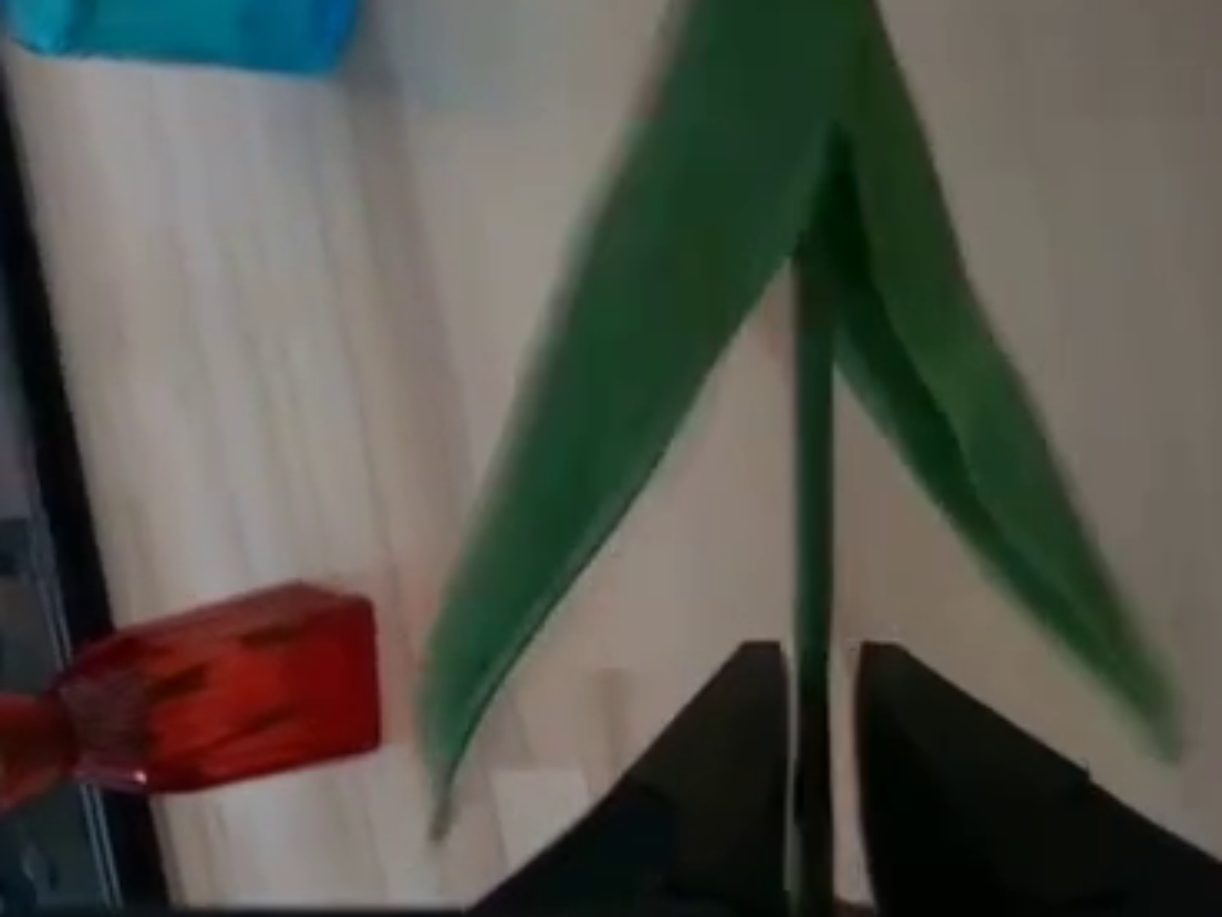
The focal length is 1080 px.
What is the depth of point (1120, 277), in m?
0.19
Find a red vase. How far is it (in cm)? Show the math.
Position in the image: (220, 692)
Opposite edges: (151, 622), (187, 787)
Size in the image = sqrt((187 - 151)^2 + (787 - 622)^2) = 169 px
Physical size: about 5.1 cm
Depth = focal length * physical size / size in the image = 1080 * 5.1 / 169 = 32.6 cm
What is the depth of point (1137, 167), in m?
0.19
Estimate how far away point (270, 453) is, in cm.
37.9
